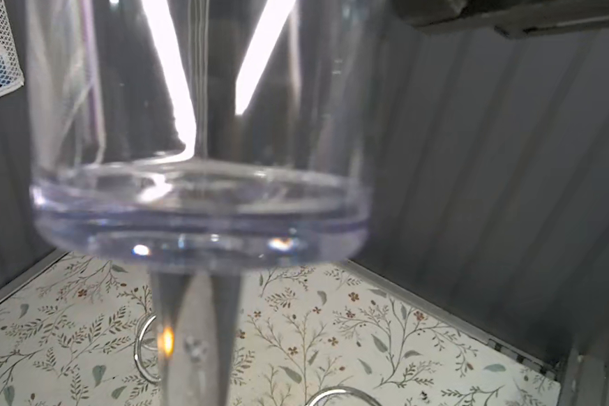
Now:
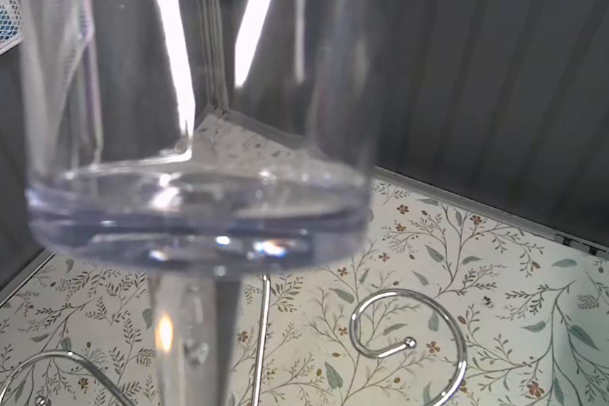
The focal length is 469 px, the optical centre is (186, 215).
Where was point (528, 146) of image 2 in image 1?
[469, 253]
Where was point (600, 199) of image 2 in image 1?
[528, 311]
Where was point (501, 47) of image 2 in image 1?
[450, 162]
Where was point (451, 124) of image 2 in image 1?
[403, 223]
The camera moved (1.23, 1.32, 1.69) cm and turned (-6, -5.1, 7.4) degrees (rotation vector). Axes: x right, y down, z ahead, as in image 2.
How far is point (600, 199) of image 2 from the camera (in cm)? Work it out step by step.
Match in image 1: (528, 311)
Lens distortion: small, but non-square pixels can throw off triangulation
Depth by eye ~ 63.5 cm
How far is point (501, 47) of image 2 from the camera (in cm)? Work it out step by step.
Match in image 1: (450, 162)
Lens distortion: small, but non-square pixels can throw off triangulation
Depth by eye ~ 59.3 cm
